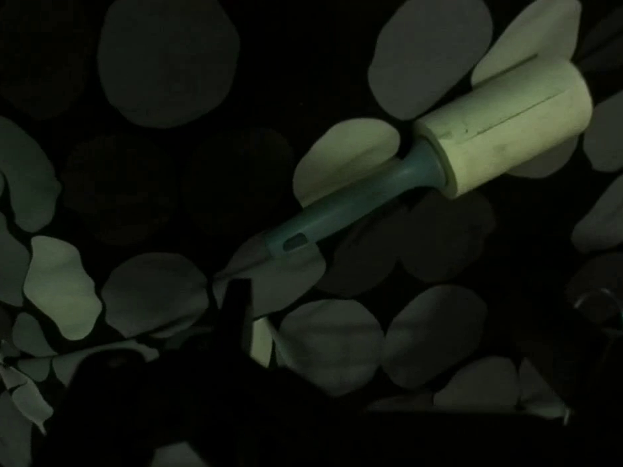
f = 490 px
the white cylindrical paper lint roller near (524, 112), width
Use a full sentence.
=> For the white cylindrical paper lint roller near (524, 112), the width is 0.060 m.
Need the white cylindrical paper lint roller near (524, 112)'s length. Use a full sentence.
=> The maximum extent of the white cylindrical paper lint roller near (524, 112) is roughly 0.107 m.
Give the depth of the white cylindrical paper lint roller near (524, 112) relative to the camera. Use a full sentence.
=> Relative to the camera, the white cylindrical paper lint roller near (524, 112) sits at a depth of 0.321 m.
